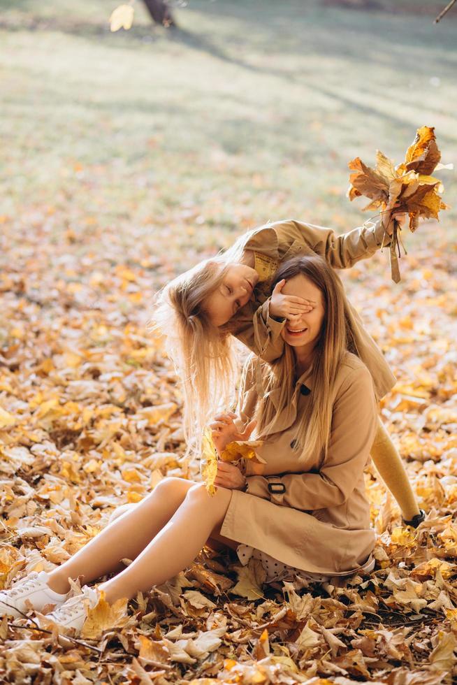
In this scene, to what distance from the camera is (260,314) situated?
104 inches

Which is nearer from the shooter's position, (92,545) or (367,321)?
(92,545)

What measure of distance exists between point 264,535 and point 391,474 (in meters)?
0.73

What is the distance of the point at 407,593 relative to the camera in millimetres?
2600

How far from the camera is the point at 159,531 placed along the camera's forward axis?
255cm

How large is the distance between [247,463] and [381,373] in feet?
2.07

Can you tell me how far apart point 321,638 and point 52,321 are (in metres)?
3.58

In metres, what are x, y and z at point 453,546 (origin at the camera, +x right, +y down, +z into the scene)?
(0.92, 0.83, 2.89)

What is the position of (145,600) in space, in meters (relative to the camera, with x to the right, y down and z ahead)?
(-0.28, 0.88, 2.41)

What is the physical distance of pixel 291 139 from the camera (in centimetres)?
1072

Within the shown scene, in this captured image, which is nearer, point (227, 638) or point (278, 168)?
point (227, 638)

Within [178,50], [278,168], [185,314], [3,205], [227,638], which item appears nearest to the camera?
[227,638]

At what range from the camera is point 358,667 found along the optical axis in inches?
86.0

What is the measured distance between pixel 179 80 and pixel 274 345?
12.1 metres

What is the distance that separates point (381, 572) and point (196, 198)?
250 inches

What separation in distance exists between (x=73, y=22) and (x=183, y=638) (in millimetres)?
17043

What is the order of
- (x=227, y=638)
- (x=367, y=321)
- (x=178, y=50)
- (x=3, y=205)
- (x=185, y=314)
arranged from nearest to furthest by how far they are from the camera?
(x=227, y=638), (x=185, y=314), (x=367, y=321), (x=3, y=205), (x=178, y=50)

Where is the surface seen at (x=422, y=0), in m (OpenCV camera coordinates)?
(5.66, -9.99, 20.66)

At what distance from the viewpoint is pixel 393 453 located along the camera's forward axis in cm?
298

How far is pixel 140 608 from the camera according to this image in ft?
7.82

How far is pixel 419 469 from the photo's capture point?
354 centimetres

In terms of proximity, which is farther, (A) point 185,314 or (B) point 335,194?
(B) point 335,194

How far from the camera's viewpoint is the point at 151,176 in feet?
29.8
